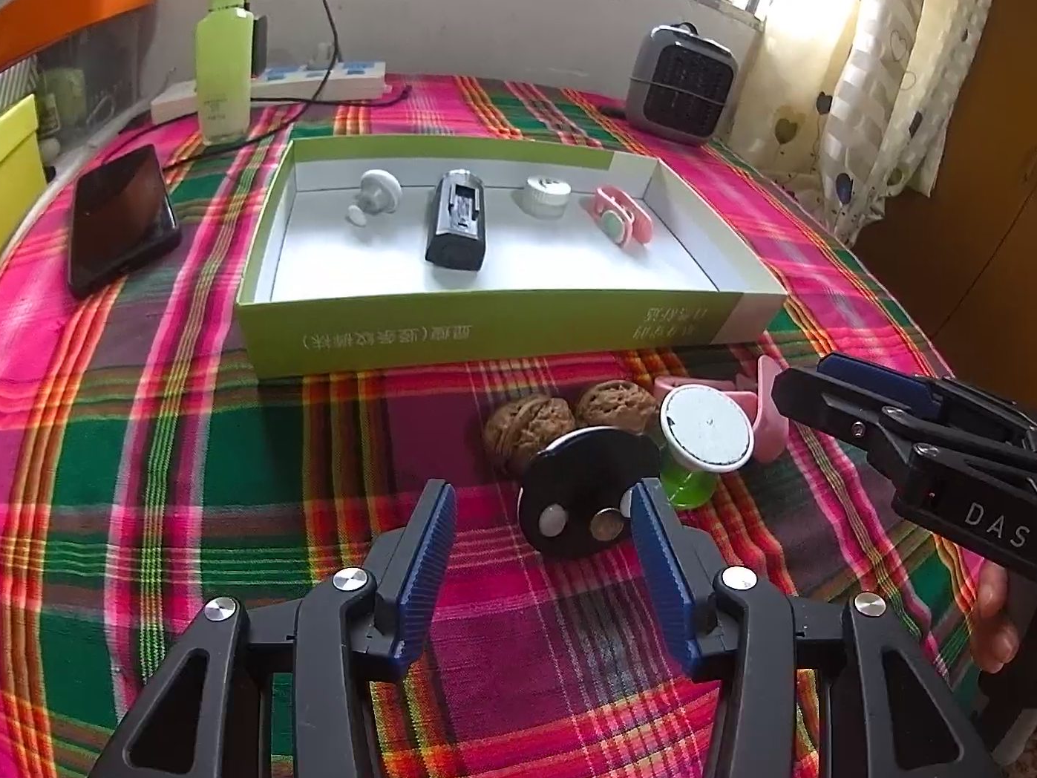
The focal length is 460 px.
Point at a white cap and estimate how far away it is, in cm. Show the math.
Position in the image: (547, 197)
Opposite edges: (521, 193), (568, 203)
Span in pixels = √((568 - 521)² + (203 - 193)²) = 48 px
Real span ≈ 2.8 cm
Depth = focal length · real span / span in pixels = 460 · 2.8 / 48 = 26.8 cm
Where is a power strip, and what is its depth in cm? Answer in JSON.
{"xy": [276, 89], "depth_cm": 31.8}
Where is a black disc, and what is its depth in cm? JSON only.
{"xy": [584, 501], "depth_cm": 12.8}
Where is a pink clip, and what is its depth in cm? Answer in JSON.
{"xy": [617, 223], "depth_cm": 25.5}
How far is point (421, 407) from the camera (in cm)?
15.8
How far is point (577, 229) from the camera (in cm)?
26.2
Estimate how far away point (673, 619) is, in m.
0.076
